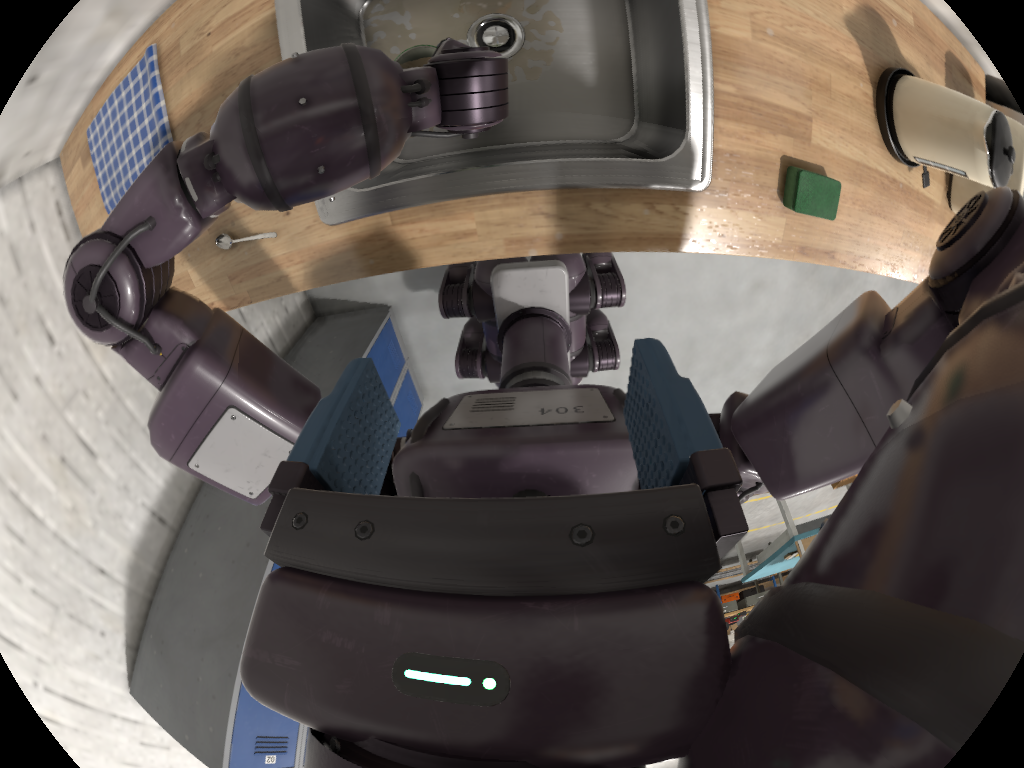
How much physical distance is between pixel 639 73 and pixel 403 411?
1542 mm

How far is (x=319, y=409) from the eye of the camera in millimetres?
103

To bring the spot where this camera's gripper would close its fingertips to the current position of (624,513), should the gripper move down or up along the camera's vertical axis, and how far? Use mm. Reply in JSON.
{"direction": "down", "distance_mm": 24}

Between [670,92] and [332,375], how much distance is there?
4.134ft

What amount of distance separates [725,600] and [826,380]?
7236 mm

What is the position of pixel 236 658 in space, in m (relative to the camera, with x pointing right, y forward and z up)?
(-0.612, 0.423, -0.609)

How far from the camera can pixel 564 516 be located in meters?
0.062

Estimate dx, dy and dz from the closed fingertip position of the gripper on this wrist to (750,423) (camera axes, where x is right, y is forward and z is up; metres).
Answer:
(0.209, 0.119, -0.033)

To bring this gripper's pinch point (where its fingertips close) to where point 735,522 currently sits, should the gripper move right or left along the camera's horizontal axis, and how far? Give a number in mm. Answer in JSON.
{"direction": "right", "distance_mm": 52}

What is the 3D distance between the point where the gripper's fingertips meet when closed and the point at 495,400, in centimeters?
35.3

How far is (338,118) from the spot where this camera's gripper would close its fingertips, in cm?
19.8

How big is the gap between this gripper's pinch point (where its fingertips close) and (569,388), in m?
0.397

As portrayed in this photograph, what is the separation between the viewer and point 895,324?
0.407ft

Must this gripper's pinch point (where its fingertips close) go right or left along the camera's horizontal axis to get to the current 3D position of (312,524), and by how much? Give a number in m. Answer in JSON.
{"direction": "left", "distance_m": 0.041}

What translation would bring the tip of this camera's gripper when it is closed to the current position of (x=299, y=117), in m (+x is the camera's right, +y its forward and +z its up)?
(-0.126, 0.009, 0.164)

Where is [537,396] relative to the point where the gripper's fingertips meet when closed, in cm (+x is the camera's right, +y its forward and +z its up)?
(3.9, 35.4, -1.7)

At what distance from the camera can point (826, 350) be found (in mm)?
175

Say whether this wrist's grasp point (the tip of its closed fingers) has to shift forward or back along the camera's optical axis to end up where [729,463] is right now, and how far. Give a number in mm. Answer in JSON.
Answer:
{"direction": "back", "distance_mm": 61}

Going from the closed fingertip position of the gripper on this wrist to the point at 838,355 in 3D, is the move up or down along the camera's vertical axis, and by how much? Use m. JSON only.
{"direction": "up", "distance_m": 0.020}

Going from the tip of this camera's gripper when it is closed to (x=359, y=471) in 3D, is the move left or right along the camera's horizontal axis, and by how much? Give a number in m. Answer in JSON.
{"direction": "left", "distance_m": 0.049}
